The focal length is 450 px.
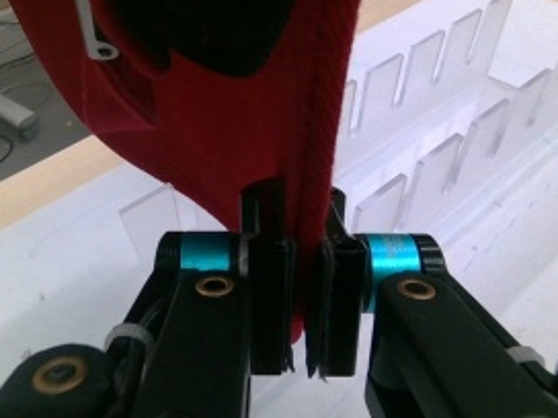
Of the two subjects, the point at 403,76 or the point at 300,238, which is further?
the point at 403,76

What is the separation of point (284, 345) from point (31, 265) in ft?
0.700

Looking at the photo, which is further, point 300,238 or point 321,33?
point 300,238

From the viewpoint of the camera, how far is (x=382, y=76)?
0.849 feet

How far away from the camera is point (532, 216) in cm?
26.0

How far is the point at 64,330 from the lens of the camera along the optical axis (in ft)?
0.718

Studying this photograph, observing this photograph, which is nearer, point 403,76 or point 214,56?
point 214,56

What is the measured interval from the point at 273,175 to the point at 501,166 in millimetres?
232

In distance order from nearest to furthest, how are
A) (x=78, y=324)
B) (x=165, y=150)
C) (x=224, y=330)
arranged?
(x=224, y=330) → (x=165, y=150) → (x=78, y=324)

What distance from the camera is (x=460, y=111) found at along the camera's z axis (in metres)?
0.328

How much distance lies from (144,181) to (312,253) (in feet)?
0.728

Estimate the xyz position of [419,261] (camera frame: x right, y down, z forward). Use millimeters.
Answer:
(26, 10, 86)

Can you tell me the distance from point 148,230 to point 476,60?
0.265 metres

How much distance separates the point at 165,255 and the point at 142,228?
11.3 centimetres

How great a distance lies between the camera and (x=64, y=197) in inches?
11.09

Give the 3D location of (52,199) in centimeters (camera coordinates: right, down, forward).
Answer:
(-15.6, -0.6, 29.6)

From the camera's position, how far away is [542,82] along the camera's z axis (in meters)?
0.240

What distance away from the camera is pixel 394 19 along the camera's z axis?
0.421 meters

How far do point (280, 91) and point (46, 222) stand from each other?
23.7 centimetres

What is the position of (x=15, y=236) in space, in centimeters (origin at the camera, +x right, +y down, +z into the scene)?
(-16.1, 1.7, 26.0)

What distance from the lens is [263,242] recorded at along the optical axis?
3.36 inches

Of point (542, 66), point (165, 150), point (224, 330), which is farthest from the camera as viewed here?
point (542, 66)

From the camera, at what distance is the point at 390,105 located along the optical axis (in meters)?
0.285
